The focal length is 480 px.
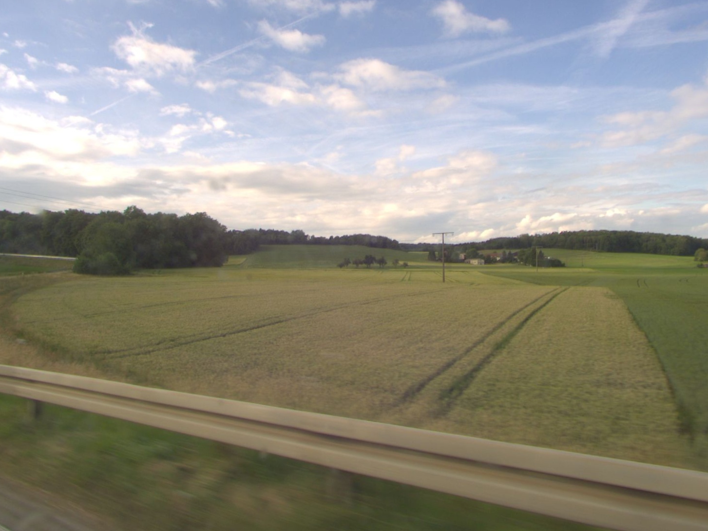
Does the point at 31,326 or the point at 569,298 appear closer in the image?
the point at 31,326

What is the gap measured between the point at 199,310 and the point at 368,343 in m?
25.5

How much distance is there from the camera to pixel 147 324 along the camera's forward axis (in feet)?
143

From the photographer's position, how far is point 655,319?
4643 cm

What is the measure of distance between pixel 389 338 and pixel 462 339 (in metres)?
5.69

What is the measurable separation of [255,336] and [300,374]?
39.7 feet

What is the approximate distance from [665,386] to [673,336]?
15.5 m

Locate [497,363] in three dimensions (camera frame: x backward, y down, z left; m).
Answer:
(-29.54, 5.75, -8.79)

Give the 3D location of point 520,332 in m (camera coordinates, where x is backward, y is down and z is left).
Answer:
(-40.05, 5.35, -13.76)

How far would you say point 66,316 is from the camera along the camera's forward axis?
161ft

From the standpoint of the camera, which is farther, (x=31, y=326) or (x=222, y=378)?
(x=31, y=326)

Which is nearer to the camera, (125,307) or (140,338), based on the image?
(140,338)

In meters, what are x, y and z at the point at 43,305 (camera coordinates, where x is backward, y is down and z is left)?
(-58.47, 4.86, 39.09)

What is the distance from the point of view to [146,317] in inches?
1902

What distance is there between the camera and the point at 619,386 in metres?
24.8

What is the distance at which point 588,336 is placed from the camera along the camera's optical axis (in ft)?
123

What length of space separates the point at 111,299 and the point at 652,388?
6335 cm

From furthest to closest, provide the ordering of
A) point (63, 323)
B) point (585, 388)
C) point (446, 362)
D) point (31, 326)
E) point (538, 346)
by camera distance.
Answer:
point (63, 323) → point (31, 326) → point (538, 346) → point (446, 362) → point (585, 388)

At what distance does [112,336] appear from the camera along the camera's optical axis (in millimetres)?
37143

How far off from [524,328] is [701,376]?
17.9 m

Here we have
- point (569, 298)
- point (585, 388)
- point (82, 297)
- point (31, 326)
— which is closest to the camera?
point (585, 388)

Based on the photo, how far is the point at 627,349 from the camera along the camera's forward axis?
111 feet

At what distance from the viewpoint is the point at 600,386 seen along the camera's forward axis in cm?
2466
